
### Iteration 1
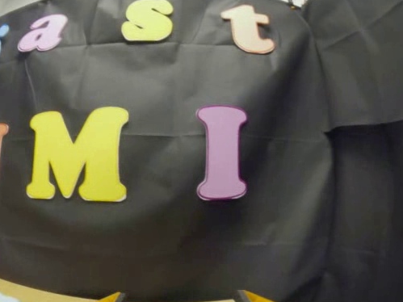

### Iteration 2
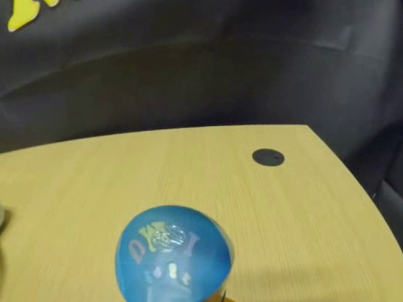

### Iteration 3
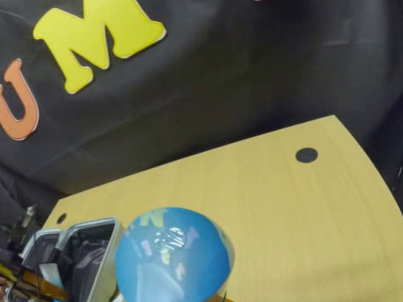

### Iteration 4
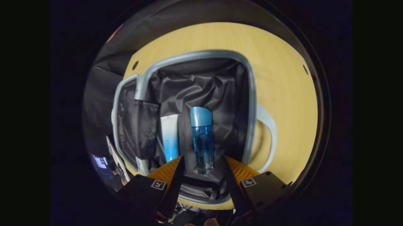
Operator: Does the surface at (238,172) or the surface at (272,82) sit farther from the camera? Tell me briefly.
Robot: The surface at (272,82) is deeper.
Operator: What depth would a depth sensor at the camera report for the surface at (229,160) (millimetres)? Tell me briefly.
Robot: The camera is 127 millimeters from the surface at (229,160).
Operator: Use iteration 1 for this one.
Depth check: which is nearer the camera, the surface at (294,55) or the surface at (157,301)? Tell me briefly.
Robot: The surface at (157,301) is closest.
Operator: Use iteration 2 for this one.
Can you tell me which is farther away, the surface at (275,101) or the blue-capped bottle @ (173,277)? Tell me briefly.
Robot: The surface at (275,101), by depth.
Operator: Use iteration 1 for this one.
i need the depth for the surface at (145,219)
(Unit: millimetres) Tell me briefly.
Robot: Estimated at 752 millimeters.
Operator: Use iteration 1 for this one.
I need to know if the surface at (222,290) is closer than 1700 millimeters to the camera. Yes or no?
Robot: yes
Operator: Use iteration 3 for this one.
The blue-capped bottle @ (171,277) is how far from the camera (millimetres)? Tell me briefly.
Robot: Approximately 63 millimeters.
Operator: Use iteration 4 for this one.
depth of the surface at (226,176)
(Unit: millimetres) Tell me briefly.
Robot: It's about 109 millimeters away.
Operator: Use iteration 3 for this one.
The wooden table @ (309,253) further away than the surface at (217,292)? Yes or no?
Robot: yes
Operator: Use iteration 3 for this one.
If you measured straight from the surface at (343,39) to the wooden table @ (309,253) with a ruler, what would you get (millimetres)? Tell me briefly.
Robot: That's roughly 639 millimeters.
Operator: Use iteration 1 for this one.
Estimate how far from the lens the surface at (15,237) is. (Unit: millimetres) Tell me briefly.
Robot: Its depth is about 711 millimeters.
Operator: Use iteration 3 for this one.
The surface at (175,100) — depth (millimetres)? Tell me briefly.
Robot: Somewhere near 756 millimeters.
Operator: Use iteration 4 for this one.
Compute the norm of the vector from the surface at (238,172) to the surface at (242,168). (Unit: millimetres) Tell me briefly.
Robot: It comes to 12 millimeters.
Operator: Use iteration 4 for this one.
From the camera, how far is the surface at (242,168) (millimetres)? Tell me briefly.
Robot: Approximately 102 millimeters.
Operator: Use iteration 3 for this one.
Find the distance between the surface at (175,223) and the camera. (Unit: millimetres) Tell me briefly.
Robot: Looks like 77 millimeters.
